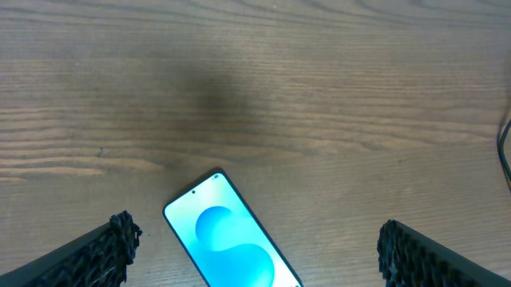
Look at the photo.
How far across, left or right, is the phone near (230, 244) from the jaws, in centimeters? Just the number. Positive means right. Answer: -2.7
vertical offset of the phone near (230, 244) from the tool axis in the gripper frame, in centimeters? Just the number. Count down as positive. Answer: 13.5
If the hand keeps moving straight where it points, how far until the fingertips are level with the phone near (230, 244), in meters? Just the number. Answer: 0.120
